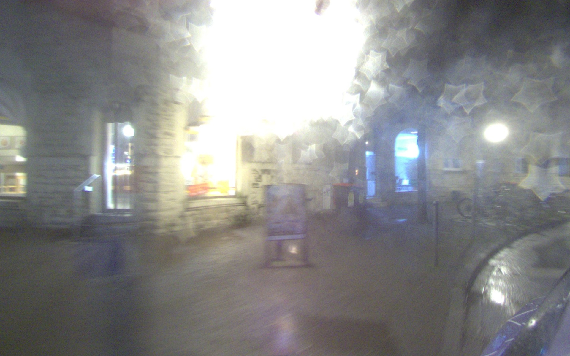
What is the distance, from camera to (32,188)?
6.74 m

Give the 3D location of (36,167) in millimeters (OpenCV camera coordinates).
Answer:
(-5567, -158, 6700)

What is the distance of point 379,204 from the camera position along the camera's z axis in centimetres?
1260

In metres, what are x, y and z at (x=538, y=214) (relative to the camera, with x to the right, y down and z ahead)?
(9.67, 1.46, 11.06)

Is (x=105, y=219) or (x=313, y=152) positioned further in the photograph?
(x=313, y=152)

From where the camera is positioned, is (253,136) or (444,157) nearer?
(253,136)

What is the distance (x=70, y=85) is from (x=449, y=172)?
17.0 m

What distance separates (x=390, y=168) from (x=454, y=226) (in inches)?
229

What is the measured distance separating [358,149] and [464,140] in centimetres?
891

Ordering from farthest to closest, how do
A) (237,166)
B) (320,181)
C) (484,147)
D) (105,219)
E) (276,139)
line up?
(484,147)
(320,181)
(276,139)
(237,166)
(105,219)

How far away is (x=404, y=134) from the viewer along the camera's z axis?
1633 centimetres

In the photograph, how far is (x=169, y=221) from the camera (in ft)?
20.7

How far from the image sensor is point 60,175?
6.61m

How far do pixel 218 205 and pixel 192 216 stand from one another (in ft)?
2.43

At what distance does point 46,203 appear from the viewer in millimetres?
6649

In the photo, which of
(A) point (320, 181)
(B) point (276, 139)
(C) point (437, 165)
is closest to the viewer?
(B) point (276, 139)

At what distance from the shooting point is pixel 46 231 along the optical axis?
6349 mm

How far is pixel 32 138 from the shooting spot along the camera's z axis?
6.79 meters

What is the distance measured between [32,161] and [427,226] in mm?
9813

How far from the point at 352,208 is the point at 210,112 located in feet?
19.3

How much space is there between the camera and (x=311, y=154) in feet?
35.0

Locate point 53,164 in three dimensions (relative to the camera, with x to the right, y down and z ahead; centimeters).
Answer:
(-514, -21, 665)

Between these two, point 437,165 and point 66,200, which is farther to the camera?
point 437,165
